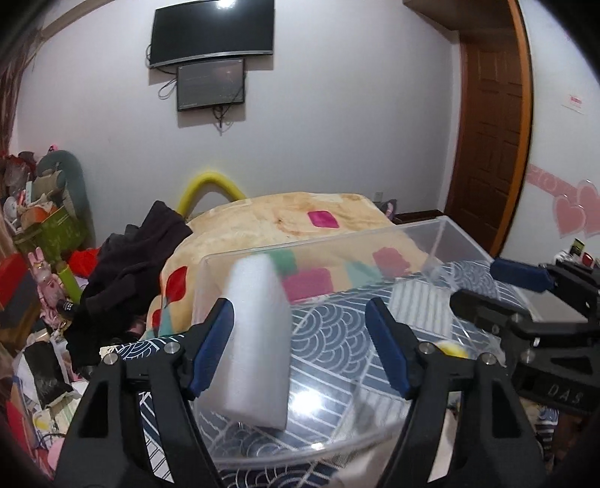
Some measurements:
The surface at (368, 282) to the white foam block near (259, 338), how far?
15.3 centimetres.
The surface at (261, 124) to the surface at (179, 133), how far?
50.6 centimetres.
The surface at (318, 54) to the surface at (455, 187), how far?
168.4 centimetres.
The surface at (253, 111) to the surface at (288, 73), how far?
33.1 centimetres.
